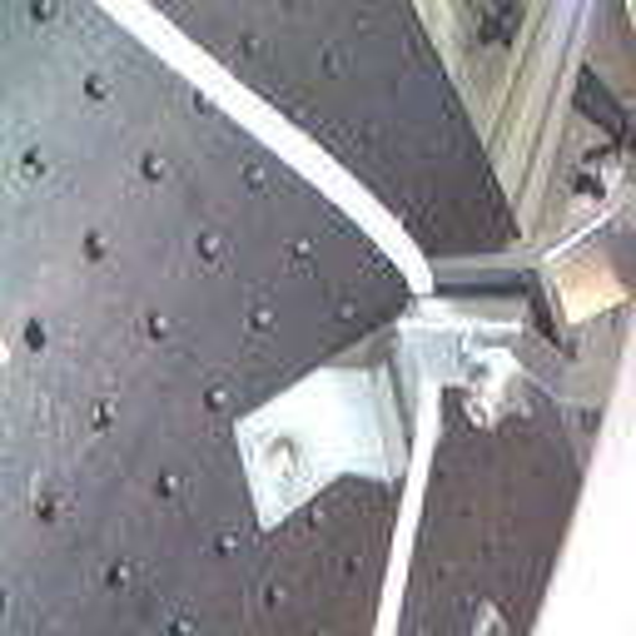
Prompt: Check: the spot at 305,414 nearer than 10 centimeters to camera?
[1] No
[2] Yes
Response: [1]

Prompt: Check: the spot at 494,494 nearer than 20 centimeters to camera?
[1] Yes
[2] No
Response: [2]

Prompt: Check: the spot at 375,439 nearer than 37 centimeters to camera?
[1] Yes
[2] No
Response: [1]

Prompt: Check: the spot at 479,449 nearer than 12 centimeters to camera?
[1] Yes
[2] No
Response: [2]

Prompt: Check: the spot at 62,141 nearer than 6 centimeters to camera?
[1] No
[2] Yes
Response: [1]

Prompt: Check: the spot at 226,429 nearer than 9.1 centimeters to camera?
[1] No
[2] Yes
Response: [1]

